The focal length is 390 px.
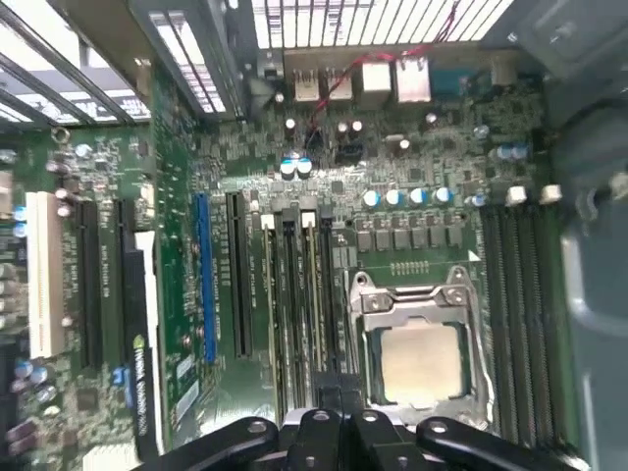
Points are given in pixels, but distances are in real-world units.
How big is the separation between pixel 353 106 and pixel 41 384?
0.231m

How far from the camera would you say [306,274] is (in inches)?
8.55

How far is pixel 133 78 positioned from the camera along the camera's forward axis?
0.166 meters

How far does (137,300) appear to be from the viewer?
0.482 ft

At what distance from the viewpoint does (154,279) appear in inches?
5.81

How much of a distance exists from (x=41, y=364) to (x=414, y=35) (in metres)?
0.254

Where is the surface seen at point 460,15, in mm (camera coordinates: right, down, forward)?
(66, -101, 172)

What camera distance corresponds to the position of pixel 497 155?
0.226 meters

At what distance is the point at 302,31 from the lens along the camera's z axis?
0.176 metres

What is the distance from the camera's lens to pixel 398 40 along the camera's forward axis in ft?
0.618

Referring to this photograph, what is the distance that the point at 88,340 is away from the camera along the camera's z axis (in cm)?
20.8

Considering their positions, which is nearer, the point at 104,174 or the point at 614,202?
the point at 614,202

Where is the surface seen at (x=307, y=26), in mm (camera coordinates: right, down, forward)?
(-2, -96, 173)

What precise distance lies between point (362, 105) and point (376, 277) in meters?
0.096

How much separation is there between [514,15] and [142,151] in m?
0.200

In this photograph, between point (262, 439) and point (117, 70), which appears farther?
point (117, 70)

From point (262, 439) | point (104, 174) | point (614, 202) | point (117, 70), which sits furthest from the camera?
point (104, 174)

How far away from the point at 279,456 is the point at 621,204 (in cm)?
19.8

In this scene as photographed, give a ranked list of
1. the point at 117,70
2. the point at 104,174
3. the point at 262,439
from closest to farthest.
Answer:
the point at 262,439 < the point at 117,70 < the point at 104,174

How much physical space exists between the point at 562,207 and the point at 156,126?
221 mm

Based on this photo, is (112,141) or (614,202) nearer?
(614,202)

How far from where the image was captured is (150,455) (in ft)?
0.477

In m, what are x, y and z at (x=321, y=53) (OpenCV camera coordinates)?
(0.005, -0.094, 0.193)
